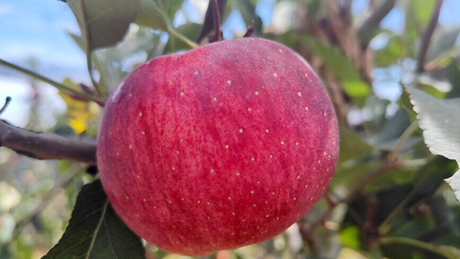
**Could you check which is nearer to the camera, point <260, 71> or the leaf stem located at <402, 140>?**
point <260, 71>

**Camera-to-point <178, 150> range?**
19.9 centimeters

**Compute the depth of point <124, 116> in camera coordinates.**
20.6 centimeters

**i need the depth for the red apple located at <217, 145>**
19.8 centimeters

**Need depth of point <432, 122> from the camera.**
21.1 centimeters

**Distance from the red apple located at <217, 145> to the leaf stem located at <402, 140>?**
10.7 centimeters

